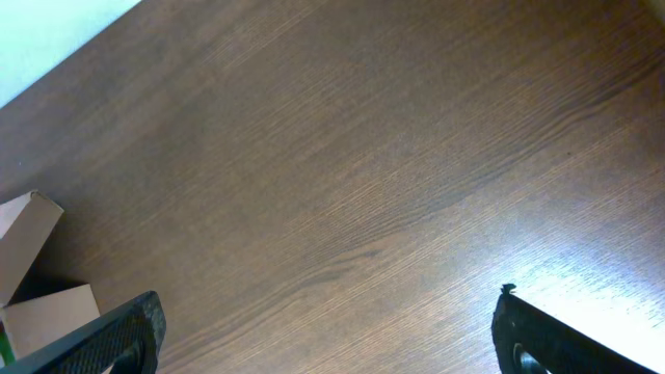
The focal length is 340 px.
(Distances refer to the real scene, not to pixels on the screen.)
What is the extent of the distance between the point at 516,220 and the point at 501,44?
19.2 centimetres

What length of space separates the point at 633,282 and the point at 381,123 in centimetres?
30.3

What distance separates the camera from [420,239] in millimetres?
369

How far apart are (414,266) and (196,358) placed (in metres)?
0.278

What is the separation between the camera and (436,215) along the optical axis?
0.368m

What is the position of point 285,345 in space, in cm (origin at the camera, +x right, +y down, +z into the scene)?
(-5.1, 18.3, 38.4)

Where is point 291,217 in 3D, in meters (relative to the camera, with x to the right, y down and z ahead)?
(-0.044, 0.037, 0.389)

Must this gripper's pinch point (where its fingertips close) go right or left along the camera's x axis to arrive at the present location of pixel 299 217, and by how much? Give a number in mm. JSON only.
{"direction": "left", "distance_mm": 34}

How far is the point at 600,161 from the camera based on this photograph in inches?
13.68

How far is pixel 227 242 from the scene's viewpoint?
398mm

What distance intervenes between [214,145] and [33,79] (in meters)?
0.271

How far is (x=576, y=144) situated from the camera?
35.1 centimetres

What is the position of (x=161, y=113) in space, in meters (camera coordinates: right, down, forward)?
(-0.208, -0.089, 0.415)

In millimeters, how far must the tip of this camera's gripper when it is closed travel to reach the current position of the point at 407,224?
290

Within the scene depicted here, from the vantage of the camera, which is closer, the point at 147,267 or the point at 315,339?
the point at 315,339

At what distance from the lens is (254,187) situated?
1.299 ft

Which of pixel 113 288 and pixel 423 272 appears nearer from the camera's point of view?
pixel 423 272

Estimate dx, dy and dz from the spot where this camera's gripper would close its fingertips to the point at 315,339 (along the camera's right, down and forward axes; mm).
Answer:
(-16, 139, 285)

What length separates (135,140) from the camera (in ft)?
1.374

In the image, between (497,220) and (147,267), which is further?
(147,267)

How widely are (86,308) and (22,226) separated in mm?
118

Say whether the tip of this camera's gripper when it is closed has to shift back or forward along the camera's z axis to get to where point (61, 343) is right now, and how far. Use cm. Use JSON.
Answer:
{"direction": "back", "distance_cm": 3.0}

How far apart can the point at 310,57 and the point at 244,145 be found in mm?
129

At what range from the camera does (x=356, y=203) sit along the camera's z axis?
38.0cm

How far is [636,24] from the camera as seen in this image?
1.141 ft
